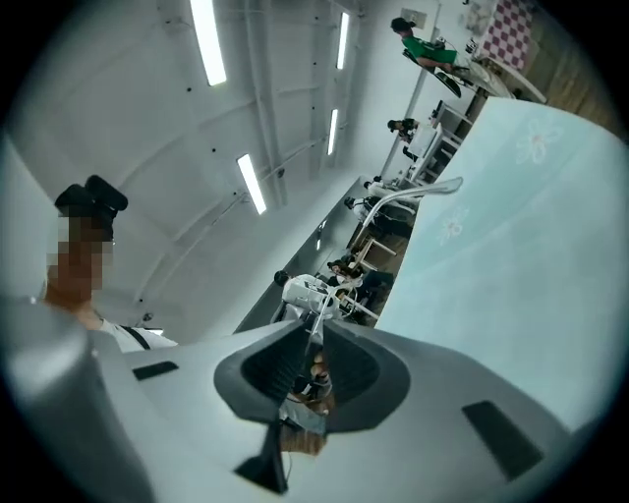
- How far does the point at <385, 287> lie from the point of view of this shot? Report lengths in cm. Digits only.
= 264.6
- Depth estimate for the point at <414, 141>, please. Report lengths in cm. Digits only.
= 148.6
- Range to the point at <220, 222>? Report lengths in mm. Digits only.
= 2809
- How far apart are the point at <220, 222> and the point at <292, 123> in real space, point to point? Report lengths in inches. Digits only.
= 104.8
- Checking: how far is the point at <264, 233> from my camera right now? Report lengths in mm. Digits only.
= 3579
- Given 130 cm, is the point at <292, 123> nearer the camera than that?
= Nope.
